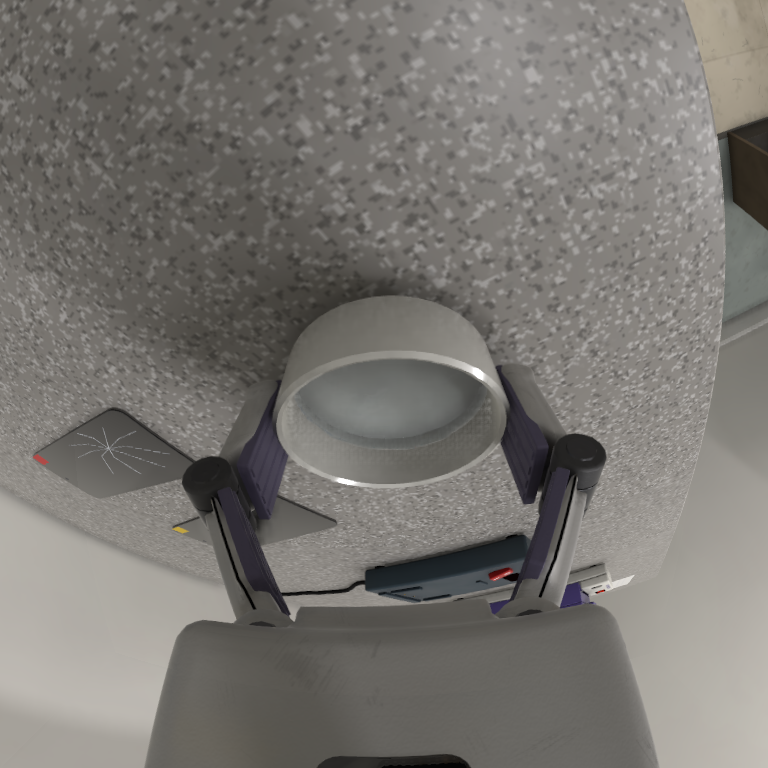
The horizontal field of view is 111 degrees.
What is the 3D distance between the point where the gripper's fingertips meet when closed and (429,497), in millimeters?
147

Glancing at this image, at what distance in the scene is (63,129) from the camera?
76mm

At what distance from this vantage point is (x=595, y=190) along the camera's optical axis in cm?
10.3

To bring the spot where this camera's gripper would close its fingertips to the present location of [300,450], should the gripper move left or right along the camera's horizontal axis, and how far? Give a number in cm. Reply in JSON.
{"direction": "left", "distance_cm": 3.2}

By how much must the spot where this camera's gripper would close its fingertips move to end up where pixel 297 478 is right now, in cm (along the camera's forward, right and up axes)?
(10.2, -5.6, -4.8)

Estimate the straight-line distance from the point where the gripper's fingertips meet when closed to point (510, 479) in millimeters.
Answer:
148

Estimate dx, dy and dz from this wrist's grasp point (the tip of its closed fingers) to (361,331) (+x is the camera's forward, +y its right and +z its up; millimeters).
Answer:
(-32, -8, 24)

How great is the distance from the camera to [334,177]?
103mm

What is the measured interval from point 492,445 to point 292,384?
0.231 ft

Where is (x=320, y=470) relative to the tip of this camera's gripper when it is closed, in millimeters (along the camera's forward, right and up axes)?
(7, -26, -22)

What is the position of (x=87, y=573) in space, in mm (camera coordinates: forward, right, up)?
(349, -360, -230)

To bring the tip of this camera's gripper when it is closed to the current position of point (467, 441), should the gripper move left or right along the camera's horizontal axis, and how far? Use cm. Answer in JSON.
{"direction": "right", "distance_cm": 2.9}

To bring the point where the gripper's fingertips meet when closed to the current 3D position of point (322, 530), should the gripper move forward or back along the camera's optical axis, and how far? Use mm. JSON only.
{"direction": "forward", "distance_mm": 174}

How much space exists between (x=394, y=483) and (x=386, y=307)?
0.074 metres

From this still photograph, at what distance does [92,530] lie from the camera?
360 millimetres

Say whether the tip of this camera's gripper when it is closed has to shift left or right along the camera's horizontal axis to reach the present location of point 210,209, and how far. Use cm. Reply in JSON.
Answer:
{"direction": "left", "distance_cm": 5.6}

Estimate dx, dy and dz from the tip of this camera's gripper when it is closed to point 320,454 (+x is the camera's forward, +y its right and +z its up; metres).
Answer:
(0.010, -0.026, -0.016)

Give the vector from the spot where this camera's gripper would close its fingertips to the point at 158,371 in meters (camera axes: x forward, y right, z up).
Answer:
(0.025, -0.105, 0.016)

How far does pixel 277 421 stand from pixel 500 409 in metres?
0.068

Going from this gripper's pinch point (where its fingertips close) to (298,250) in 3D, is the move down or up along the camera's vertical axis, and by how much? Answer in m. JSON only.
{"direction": "up", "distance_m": 0.053}
